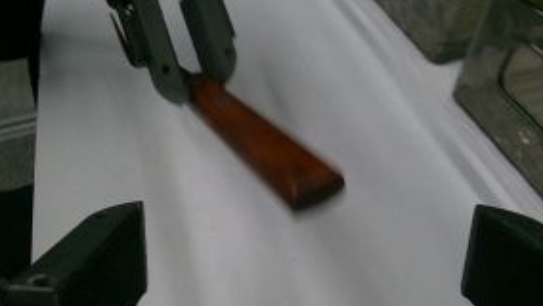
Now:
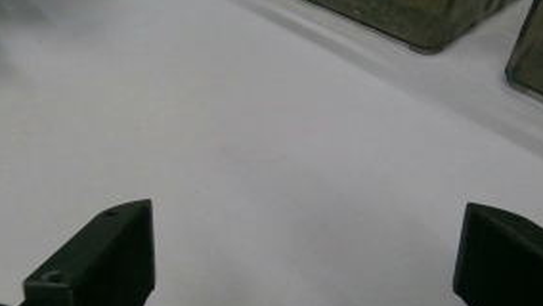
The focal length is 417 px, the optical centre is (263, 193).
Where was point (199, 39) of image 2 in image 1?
[374, 161]
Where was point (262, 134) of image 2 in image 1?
out of view
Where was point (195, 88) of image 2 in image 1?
[356, 231]
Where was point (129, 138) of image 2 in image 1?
[279, 269]
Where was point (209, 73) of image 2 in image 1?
[373, 214]
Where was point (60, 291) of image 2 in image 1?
on the gripper
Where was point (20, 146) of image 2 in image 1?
[183, 233]
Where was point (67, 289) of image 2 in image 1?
on the gripper
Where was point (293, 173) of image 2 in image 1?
out of view
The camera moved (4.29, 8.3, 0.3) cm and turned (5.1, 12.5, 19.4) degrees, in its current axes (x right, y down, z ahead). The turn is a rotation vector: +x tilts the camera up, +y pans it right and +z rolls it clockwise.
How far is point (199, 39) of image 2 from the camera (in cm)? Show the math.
Same point in image 1: (374, 161)
Lens distortion: small
Corrected for the turn = (374, 161) rotated by (-5.1, -12.5, -19.4) degrees = (272, 179)
Shift in y = 179 - 39 = 140 px
Pixels from centre = 179 - 193 = -14 px
Depth = (focal length · move down - pixels from centre · move ahead) / shift = (417 · 8.3 - (-14) · 0.3) / 140 = (3461.1 - (-4.2)) / 140 = 3465.3 / 140 = 24.8 cm
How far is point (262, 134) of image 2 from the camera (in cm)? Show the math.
Same point in image 1: out of view, so can't triangulate
Depth ≈ 18.7 cm
